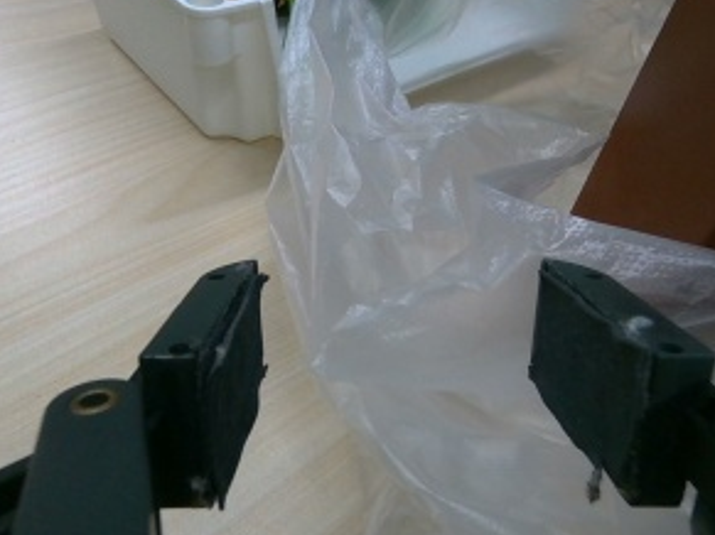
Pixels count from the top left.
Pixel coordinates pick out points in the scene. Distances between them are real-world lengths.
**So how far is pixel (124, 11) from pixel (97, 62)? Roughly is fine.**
about 6 centimeters

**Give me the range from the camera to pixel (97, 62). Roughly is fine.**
about 33 centimeters

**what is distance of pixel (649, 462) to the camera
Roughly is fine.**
about 7 centimeters

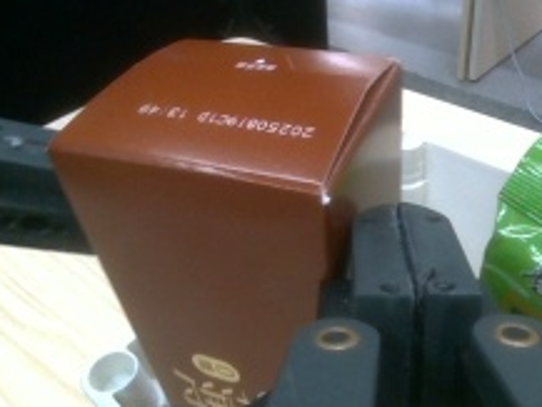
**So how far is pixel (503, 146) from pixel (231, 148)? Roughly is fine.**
about 35 centimeters

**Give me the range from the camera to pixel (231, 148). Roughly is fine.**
about 9 centimeters

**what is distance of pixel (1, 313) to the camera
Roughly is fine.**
about 34 centimeters

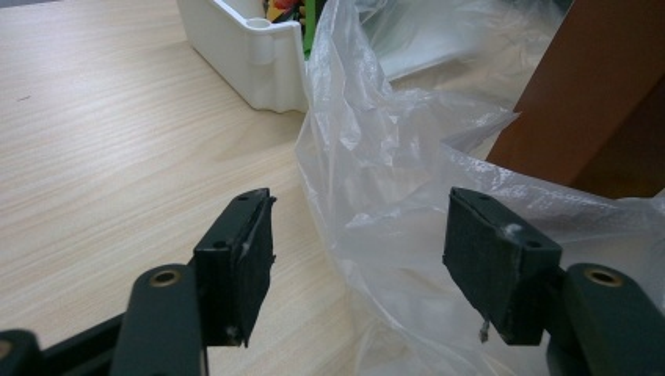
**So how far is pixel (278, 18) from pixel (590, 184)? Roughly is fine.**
about 33 centimeters

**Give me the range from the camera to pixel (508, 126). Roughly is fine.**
about 17 centimeters

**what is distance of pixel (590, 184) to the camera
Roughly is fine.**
about 14 centimeters

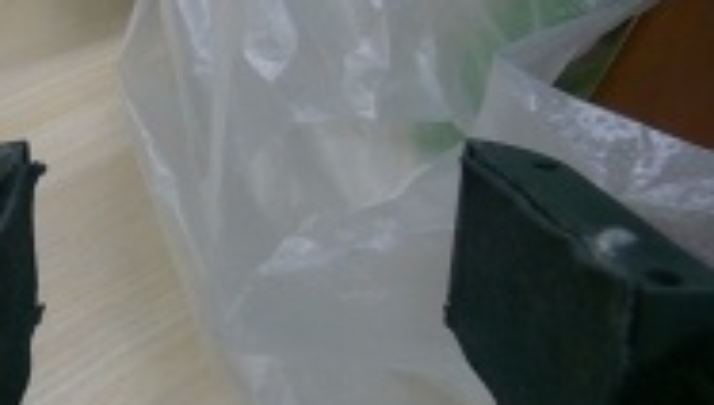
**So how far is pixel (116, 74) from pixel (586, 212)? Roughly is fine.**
about 18 centimeters

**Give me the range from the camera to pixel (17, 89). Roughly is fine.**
about 23 centimeters

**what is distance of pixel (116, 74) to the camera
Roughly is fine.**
about 24 centimeters

